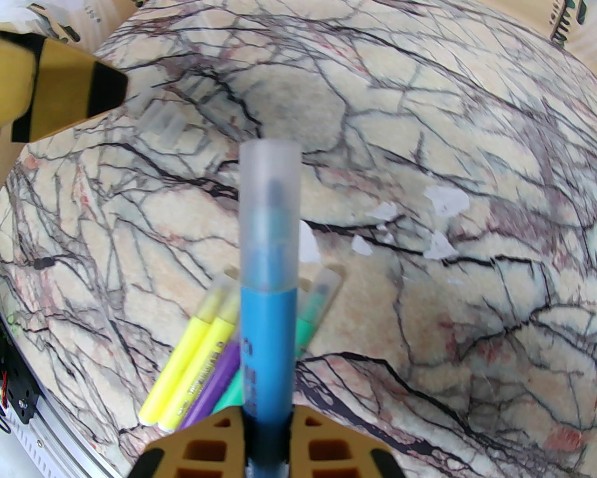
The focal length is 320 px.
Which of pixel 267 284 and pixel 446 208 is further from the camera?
pixel 446 208

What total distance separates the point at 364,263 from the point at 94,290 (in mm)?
228

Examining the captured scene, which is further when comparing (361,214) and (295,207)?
(361,214)

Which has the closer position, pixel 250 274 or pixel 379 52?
pixel 250 274

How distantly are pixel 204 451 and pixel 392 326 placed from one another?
150 mm

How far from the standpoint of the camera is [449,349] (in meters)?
0.167

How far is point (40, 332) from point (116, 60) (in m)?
0.395

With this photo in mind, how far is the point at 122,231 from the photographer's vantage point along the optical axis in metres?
0.260

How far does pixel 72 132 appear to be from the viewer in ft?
1.123

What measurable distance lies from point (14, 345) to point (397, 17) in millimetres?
601

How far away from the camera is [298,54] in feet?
0.899

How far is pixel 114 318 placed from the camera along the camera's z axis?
23.5 cm

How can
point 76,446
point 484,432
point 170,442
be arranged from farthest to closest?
point 76,446 > point 484,432 > point 170,442

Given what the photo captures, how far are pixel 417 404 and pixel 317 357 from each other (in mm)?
75

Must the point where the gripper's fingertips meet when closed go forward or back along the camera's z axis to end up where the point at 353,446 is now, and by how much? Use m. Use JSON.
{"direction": "back", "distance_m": 0.026}

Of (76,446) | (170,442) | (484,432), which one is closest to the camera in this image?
(170,442)

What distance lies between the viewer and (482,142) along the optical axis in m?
0.199

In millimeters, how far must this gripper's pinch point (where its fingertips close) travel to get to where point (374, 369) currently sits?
112

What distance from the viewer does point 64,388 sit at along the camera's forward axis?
22.9 cm

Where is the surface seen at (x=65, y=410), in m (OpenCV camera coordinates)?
(-0.200, 0.166, 0.221)

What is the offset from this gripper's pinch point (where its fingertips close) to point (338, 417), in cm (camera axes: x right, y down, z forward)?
(4.2, 6.2, 8.2)

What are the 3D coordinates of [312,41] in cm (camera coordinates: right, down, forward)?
(4.6, -21.1, 27.7)

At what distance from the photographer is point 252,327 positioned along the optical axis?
0.075 meters

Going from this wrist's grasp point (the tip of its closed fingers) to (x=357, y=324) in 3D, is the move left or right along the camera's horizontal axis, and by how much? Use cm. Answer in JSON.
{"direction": "right", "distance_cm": 5.4}

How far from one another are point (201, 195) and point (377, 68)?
199 mm

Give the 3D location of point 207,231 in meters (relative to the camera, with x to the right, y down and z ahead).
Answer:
(-0.047, -0.008, 0.236)

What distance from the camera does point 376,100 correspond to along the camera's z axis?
0.771ft
